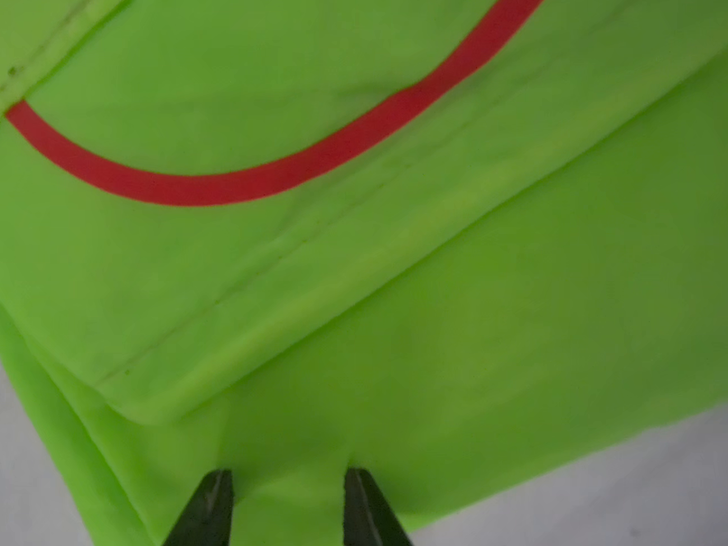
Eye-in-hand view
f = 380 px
From the lens, the surface at x=516, y=517 is about 115 millimetres away.
From the lens, the surface at x=233, y=219 is about 91 millimetres away.
Seen from the camera, the surface at x=51, y=430 lies at a depth of 94 millimetres.
The distance from the camera to the surface at x=394, y=21 comes out to 90 millimetres.
The estimated depth of the surface at x=321, y=452 from the camera is 98 millimetres.
The surface at x=182, y=465 has a depth from the camera of 96 millimetres.
From where the picture was taken, the surface at x=175, y=196 is about 91 millimetres away.
The 3D distance between the surface at x=394, y=21 and the surface at x=516, y=517 comes to 125 millimetres.
